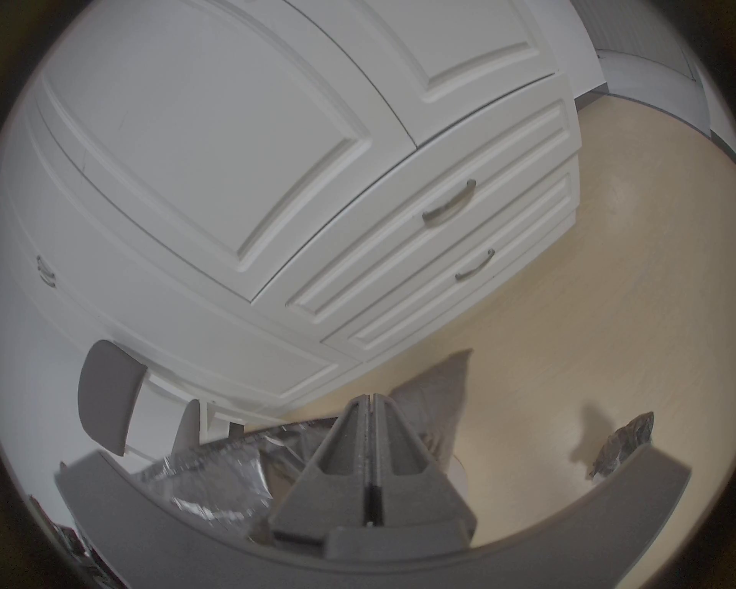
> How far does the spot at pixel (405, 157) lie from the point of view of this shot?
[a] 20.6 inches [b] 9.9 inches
b
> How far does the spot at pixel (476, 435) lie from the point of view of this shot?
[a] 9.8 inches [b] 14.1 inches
b
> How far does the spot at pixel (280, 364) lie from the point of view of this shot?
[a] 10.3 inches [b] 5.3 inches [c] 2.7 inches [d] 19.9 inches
d
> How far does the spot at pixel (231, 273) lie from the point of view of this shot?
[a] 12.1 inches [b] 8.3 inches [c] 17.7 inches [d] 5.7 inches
a
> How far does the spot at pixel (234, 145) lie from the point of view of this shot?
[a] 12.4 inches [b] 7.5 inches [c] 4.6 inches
b
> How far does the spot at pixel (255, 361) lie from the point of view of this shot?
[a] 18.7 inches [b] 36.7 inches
a
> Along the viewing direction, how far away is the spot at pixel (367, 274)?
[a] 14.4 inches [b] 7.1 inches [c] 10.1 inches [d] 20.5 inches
a
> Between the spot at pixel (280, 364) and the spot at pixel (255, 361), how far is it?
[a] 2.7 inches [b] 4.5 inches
a
